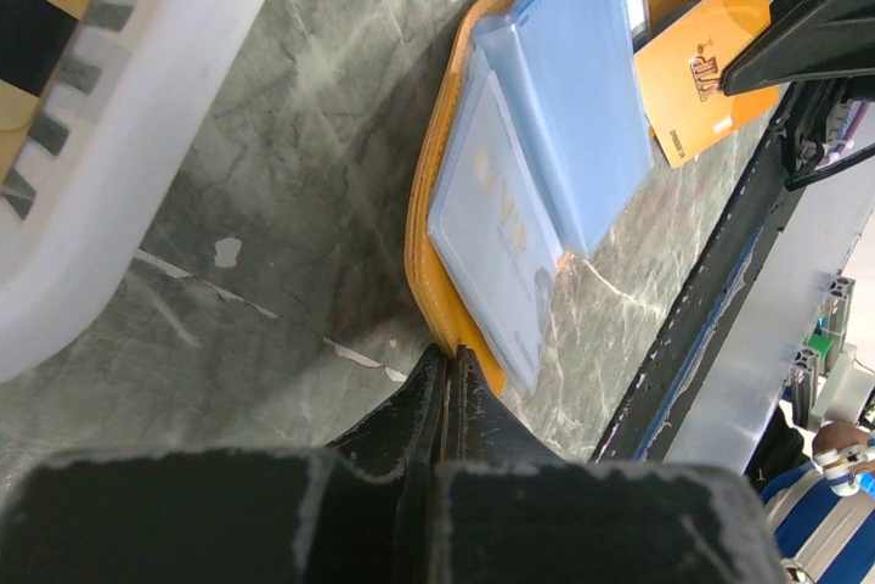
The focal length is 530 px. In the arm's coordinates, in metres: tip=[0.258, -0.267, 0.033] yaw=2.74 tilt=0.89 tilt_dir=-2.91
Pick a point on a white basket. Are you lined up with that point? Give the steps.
White basket: pixel (46, 260)
Going straight down, the gripper lands at: (401, 327)
Gap right in the image ≈ -0.083 m
Gap up in the image ≈ 0.054 m
Image right, in the arm's axes = (cos(yaw), sin(yaw)) = (cos(2.74), sin(2.74)) = (-0.920, 0.391)
Image up, in the arm's axes = (-sin(yaw), cos(yaw)) = (-0.391, -0.920)
Move = gap right · image right + gap up · image up = -0.083 · (-0.920, 0.391) + 0.054 · (-0.391, -0.920) = (0.055, -0.082) m
Target = tip + move = (0.258, -0.267) + (0.055, -0.082) = (0.313, -0.349) m
Length of the move = √(0.055² + (-0.082)²) = 0.099 m
Lined up (within 0.02 m)? 0.099 ≥ 0.02, so no
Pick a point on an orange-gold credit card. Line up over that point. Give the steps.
Orange-gold credit card: pixel (683, 60)
Going straight down, the gripper lands at: (401, 327)
Gap right in the image ≈ 0.128 m
Gap up in the image ≈ 0.079 m
Image right, in the arm's axes = (cos(yaw), sin(yaw)) = (cos(2.74), sin(2.74)) = (-0.920, 0.391)
Image up, in the arm's axes = (-sin(yaw), cos(yaw)) = (-0.391, -0.920)
Move = gap right · image right + gap up · image up = 0.128 · (-0.920, 0.391) + 0.079 · (-0.391, -0.920) = (-0.149, -0.023) m
Target = tip + move = (0.258, -0.267) + (-0.149, -0.023) = (0.109, -0.290) m
Length of the move = √((-0.149)² + (-0.023)²) = 0.151 m
Already lined up (within 0.02 m)? 0.151 ≥ 0.02, so no
